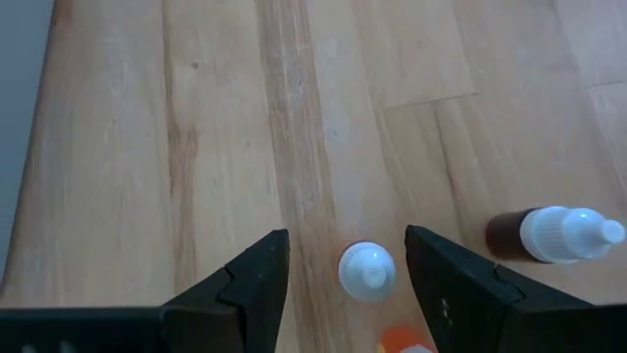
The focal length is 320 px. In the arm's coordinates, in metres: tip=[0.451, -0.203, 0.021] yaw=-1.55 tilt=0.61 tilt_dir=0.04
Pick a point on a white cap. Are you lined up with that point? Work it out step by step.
White cap: pixel (367, 269)
Going straight down, the gripper lands at: (341, 240)
Gap right in the image ≈ 0.005 m
Gap up in the image ≈ -0.011 m
Image right, in the arm's axes = (cos(yaw), sin(yaw)) = (cos(-1.55), sin(-1.55)) = (0.021, -1.000)
Image up, in the arm's axes = (-sin(yaw), cos(yaw)) = (1.000, 0.021)
Move = gap right × image right + gap up × image up = 0.005 × (0.021, -1.000) + (-0.011) × (1.000, 0.021) = (-0.011, -0.005) m
Goal = tip + move = (0.451, -0.203) + (-0.011, -0.005) = (0.440, -0.208) m
Distance to move = √((-0.011)² + (-0.005)²) = 0.012 m
Lined up (within 0.02 m)? 0.012 < 0.02, so yes
